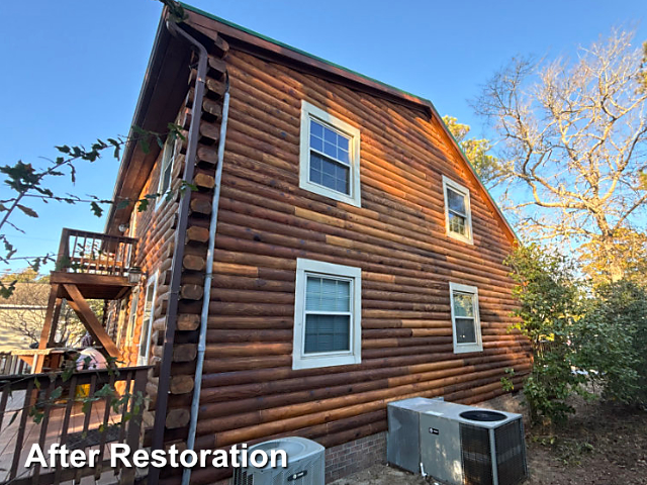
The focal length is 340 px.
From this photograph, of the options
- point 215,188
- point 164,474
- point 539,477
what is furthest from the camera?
point 539,477

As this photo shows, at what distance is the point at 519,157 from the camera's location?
734 inches

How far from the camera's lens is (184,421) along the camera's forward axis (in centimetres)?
357

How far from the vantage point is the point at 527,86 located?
17547 millimetres

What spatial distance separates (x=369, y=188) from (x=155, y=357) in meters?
4.30

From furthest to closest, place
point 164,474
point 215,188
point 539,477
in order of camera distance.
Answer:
point 539,477, point 215,188, point 164,474

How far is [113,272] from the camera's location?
728cm

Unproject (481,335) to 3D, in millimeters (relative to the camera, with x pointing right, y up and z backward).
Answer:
(3719, -2198, -8047)

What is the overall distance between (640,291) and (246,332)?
10278mm

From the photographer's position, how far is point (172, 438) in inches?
139

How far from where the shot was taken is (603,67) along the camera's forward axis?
1590 cm

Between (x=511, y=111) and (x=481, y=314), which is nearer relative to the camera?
(x=481, y=314)

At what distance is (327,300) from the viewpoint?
17.0 ft

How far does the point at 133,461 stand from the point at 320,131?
508 centimetres

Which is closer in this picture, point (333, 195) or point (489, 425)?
point (489, 425)

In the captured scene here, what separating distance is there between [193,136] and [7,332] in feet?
69.3

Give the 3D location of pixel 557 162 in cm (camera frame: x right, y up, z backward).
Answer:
(1203, 413, -1759)

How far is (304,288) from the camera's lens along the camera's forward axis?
484 centimetres

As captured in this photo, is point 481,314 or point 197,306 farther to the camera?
point 481,314

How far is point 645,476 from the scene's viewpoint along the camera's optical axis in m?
4.99

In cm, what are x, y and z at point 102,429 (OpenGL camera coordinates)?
(-135, -115, -210)

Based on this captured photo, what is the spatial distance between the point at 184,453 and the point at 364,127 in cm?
578

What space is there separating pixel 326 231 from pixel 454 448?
3493 millimetres
